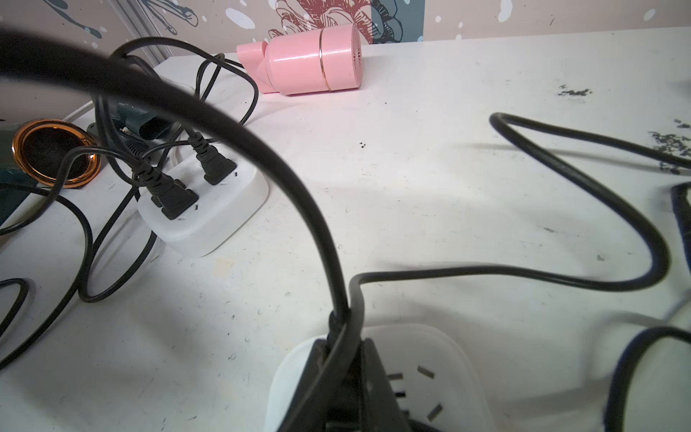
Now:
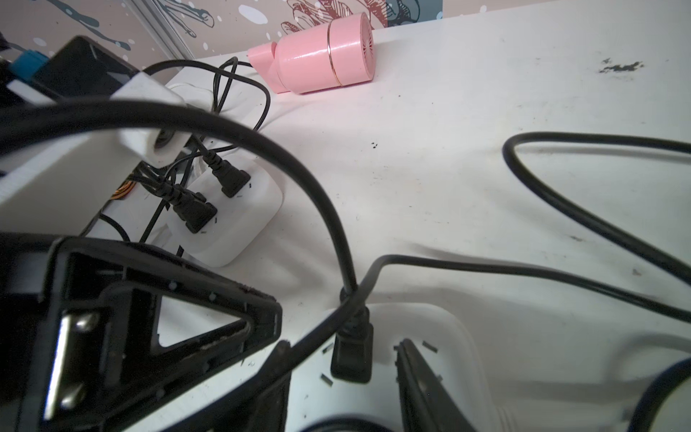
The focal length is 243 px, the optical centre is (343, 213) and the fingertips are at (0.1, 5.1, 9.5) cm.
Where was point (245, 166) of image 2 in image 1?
[230, 156]
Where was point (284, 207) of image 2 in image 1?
[271, 200]
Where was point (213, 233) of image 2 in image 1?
[193, 220]
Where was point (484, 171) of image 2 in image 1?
[466, 170]
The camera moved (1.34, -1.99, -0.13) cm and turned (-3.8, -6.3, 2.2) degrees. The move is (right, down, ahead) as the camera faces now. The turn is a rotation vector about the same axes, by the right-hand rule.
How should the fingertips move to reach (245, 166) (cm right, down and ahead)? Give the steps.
In image 1: (230, 156)
Lens distortion: small
Without the rotation = (230, 156) rotated by (3.8, 6.3, -2.2) degrees = (257, 145)
Shift in y = 145 - 166 = -21 px
Pixels from centre = 145 - 213 = -68 px
Depth = (focal length * move down - pixels from centre * move ahead) / shift = (243 * (-1.99) - (-68) * (-0.13)) / (-21) = (-483.57 - 8.84) / (-21) = -492.41 / (-21) = 23.4 cm
Right of the camera: about -9.4 cm
Down from the camera: about -4.3 cm
From the fingertips = (right, down, depth) - fingertips = (-9.4, -4.3, 23.4) - (0.1, 5.1, 9.5) = (-9.5, -9.4, 13.9) cm
Between the fingers? no
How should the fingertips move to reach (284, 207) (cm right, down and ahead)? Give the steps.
In image 1: (271, 200)
Lens distortion: small
Without the rotation = (271, 200) rotated by (3.8, 6.3, -2.2) degrees = (298, 187)
Shift in y = 187 - 207 = -20 px
Pixels from centre = 187 - 213 = -26 px
Depth = (focal length * move down - pixels from centre * move ahead) / shift = (243 * (-1.99) - (-26) * (-0.13)) / (-20) = (-483.57 - 3.38) / (-20) = -486.95 / (-20) = 24.3 cm
Right of the camera = (x - centre x) * depth / focal length = (284 - 343) * 24.3 / 243 = -5.9 cm
Down from the camera = (y - centre y) * depth / focal length = (207 - 213) * 24.3 / 243 = -0.6 cm
From the fingertips = (right, down, depth) - fingertips = (-5.9, -0.6, 24.3) - (0.1, 5.1, 9.5) = (-6.0, -5.7, 14.8) cm
Between the fingers? no
